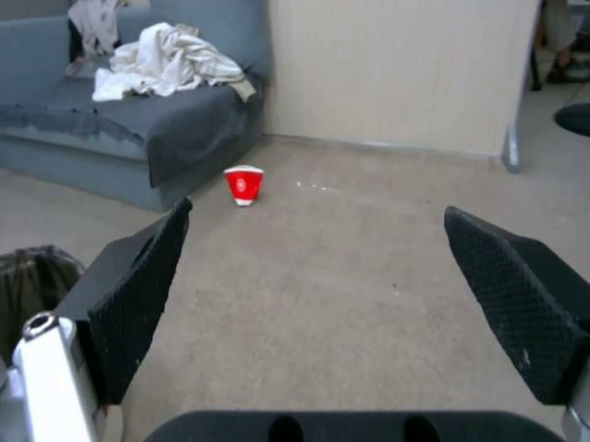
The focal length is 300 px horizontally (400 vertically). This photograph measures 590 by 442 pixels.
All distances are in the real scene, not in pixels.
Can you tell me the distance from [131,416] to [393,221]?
817 mm

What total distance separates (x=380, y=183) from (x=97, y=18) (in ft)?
5.673

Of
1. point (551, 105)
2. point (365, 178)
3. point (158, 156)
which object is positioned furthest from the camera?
point (551, 105)

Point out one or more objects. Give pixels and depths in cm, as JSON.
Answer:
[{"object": "trash can", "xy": [31, 283], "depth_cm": 53.1}]

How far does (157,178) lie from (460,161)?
1214 millimetres

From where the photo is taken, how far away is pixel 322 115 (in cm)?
153.1

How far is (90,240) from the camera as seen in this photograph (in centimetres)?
108.0

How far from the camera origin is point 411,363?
607 millimetres

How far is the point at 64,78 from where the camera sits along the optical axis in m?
1.765

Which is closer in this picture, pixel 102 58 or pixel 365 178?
pixel 365 178

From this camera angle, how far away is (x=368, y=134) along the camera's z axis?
4.823 feet

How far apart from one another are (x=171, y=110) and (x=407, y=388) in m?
1.033

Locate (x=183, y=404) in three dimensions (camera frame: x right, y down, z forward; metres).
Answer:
(-0.221, 0.267, 0.587)

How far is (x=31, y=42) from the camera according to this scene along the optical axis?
5.390 feet

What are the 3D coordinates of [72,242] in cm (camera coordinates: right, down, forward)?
(-81.6, 5.3, 108.3)

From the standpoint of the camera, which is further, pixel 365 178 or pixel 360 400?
pixel 365 178

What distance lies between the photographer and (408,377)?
0.585 metres

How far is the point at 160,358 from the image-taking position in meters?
0.680
